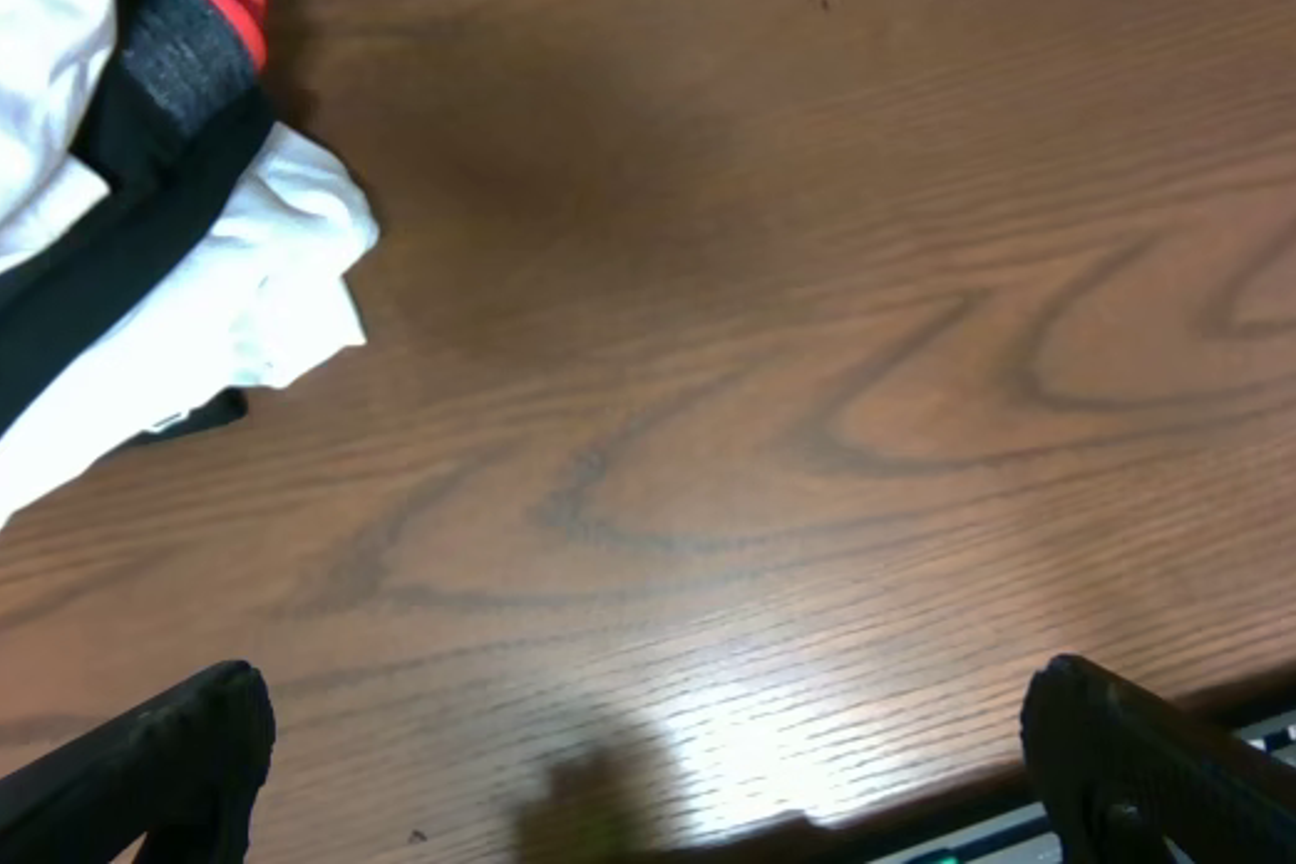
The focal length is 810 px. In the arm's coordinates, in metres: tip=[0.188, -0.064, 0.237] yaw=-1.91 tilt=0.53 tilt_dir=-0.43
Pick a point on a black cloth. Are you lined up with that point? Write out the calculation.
Black cloth: pixel (26, 319)
Spot straight below the gripper: (614, 540)
Error right in the image ≈ -0.191 m
Error up in the image ≈ 0.075 m
Image right, in the arm's axes = (cos(yaw), sin(yaw)) = (cos(-1.91), sin(-1.91)) = (-0.333, -0.943)
Image up, in the arm's axes = (-sin(yaw), cos(yaw)) = (0.943, -0.333)
Move = error right × image right + error up × image up = -0.191 × (-0.333, -0.943) + 0.075 × (0.943, -0.333) = (0.134, 0.155) m
Target = tip + move = (0.188, -0.064) + (0.134, 0.155) = (0.322, 0.091) m
Length of the move = √(0.134² + 0.155²) = 0.205 m
Lined up (within 0.02 m)? 0.205 ≥ 0.02, so no
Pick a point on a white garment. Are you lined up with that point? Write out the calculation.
White garment: pixel (244, 316)
Spot straight below the gripper: (614, 540)
Error right in the image ≈ -0.143 m
Error up in the image ≈ 0.086 m
Image right, in the arm's axes = (cos(yaw), sin(yaw)) = (cos(-1.91), sin(-1.91)) = (-0.333, -0.943)
Image up, in the arm's axes = (-sin(yaw), cos(yaw)) = (0.943, -0.333)
Move = error right × image right + error up × image up = -0.143 × (-0.333, -0.943) + 0.086 × (0.943, -0.333) = (0.129, 0.106) m
Target = tip + move = (0.188, -0.064) + (0.129, 0.106) = (0.317, 0.042) m
Length of the move = √(0.129² + 0.106²) = 0.167 m
Lined up (within 0.02 m)? 0.167 ≥ 0.02, so no
